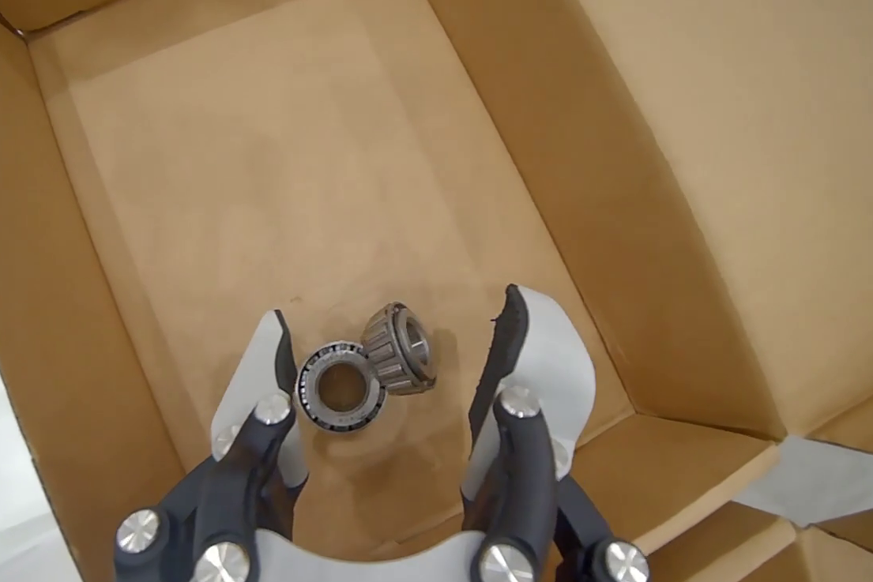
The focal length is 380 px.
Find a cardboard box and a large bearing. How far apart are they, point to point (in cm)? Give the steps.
Cardboard box: pixel (199, 127), depth ≈ 17.6 cm
Large bearing: pixel (336, 419), depth ≈ 15.3 cm
Difference in the image plane ≈ 14.8 cm
Depth difference = 17.6 − 15.3 = 2.3 cm
Distance = √(difference in the image plane² + depth difference²) = √(14.8² + 2.3²) = 15.0 cm
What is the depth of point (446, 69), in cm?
18.8
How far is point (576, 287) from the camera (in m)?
0.179
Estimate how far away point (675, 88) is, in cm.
12.1
